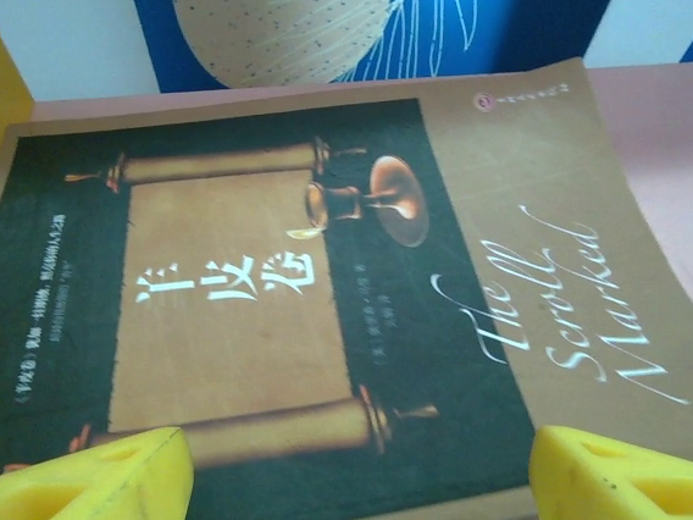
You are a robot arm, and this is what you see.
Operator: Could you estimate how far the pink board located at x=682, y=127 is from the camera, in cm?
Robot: I'd estimate 22.0 centimetres.
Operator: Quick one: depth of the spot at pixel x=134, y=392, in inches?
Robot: The camera is 4.6 inches from the spot at pixel x=134, y=392.
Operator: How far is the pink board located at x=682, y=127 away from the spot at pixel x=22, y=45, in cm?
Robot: Approximately 44.2 centimetres.
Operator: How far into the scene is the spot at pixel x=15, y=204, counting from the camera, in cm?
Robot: About 14.9 centimetres.
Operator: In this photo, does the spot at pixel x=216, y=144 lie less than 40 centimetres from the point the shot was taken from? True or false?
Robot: True.
